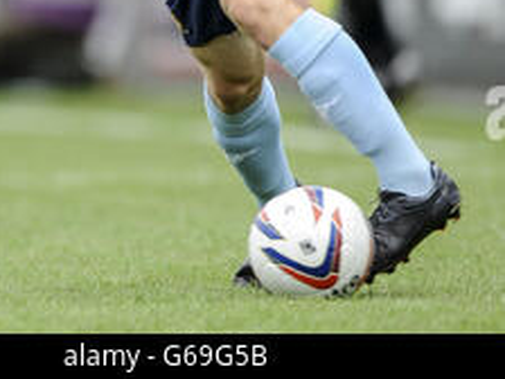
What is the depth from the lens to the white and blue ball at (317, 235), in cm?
1078.1
